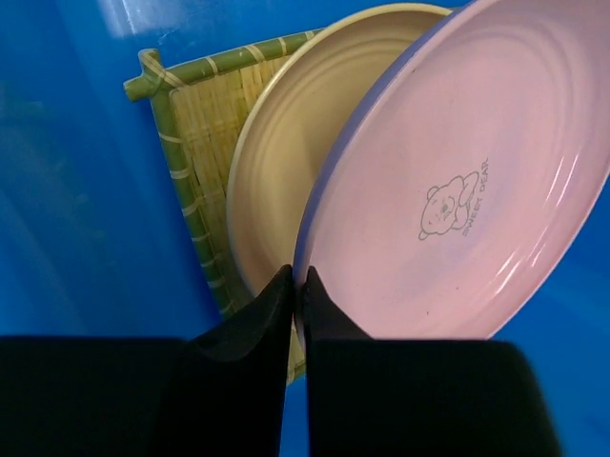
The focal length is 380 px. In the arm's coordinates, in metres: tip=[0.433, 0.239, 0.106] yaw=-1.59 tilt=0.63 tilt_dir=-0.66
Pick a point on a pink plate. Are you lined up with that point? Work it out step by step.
Pink plate: pixel (460, 181)
Where the gripper would land if lowered vertically: (259, 224)
Gap right in the picture ≈ 0.082 m
Gap up in the picture ≈ 0.028 m
Picture right, in the arm's axes = (cos(yaw), sin(yaw)) = (cos(-1.59), sin(-1.59)) = (-0.019, -1.000)
Picture up, in the arm's axes = (-sin(yaw), cos(yaw)) = (1.000, -0.019)
Move = gap right × picture right + gap up × picture up = 0.082 × (-0.019, -1.000) + 0.028 × (1.000, -0.019) = (0.026, -0.083) m
Target = tip + move = (0.433, 0.239) + (0.026, -0.083) = (0.459, 0.156) m
Length of the move = √(0.026² + (-0.083)²) = 0.087 m
Lined up (within 0.02 m)? 0.087 ≥ 0.02, so no
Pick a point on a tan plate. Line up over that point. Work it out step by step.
Tan plate: pixel (297, 118)
Where the gripper would land if lowered vertically: (259, 224)
Gap right in the picture ≈ 0.024 m
Gap up in the picture ≈ 0.052 m
Picture right, in the arm's axes = (cos(yaw), sin(yaw)) = (cos(-1.59), sin(-1.59)) = (-0.019, -1.000)
Picture up, in the arm's axes = (-sin(yaw), cos(yaw)) = (1.000, -0.019)
Move = gap right × picture right + gap up × picture up = 0.024 × (-0.019, -1.000) + 0.052 × (1.000, -0.019) = (0.052, -0.025) m
Target = tip + move = (0.433, 0.239) + (0.052, -0.025) = (0.485, 0.214) m
Length of the move = √(0.052² + (-0.025)²) = 0.058 m
Lined up before the move (within 0.02 m)? 0.058 ≥ 0.02, so no
